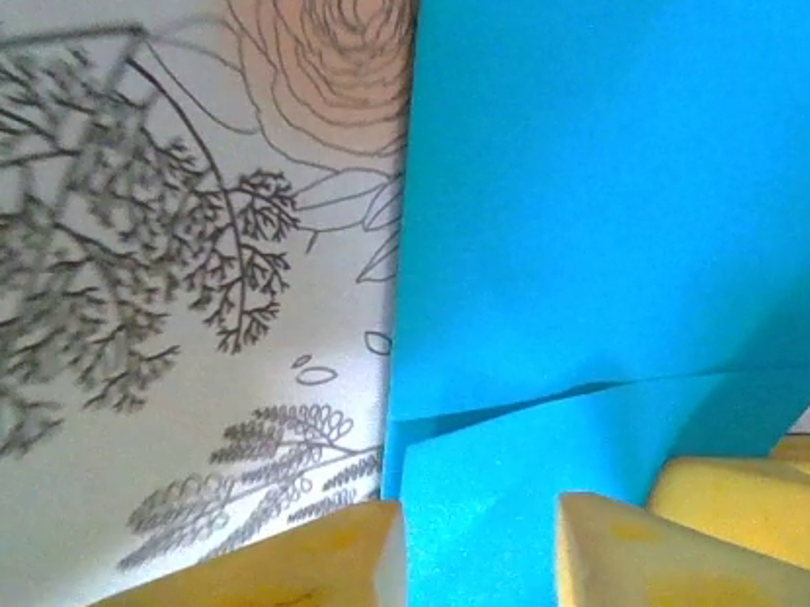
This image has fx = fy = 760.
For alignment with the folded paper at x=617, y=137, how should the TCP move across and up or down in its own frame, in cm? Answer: You'd move 2.3 centimeters right and 3.4 centimeters up.
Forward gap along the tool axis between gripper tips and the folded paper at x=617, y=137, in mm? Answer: Still 55 millimeters.
